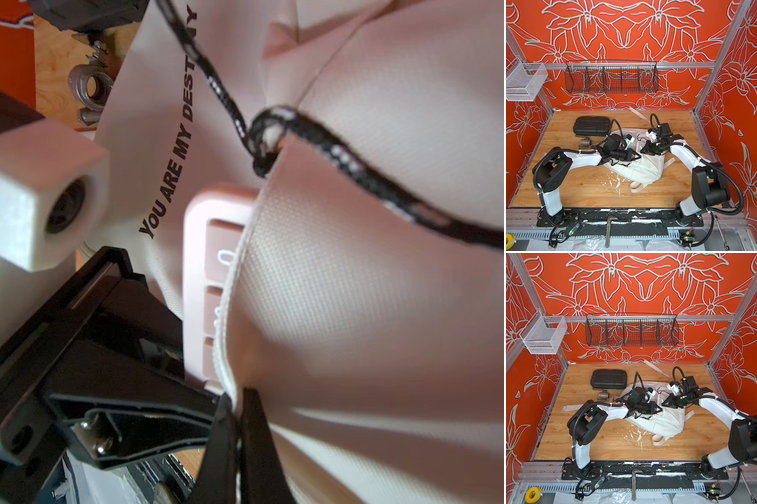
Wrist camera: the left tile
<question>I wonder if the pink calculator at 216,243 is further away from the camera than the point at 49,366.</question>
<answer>no</answer>
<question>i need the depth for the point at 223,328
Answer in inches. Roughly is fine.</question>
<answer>roughly 3 in</answer>
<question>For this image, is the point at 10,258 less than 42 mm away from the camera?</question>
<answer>no</answer>
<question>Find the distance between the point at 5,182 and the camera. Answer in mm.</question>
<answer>roughly 62 mm</answer>
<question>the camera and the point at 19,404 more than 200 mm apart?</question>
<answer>no</answer>
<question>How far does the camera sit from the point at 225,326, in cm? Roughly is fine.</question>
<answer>roughly 8 cm</answer>
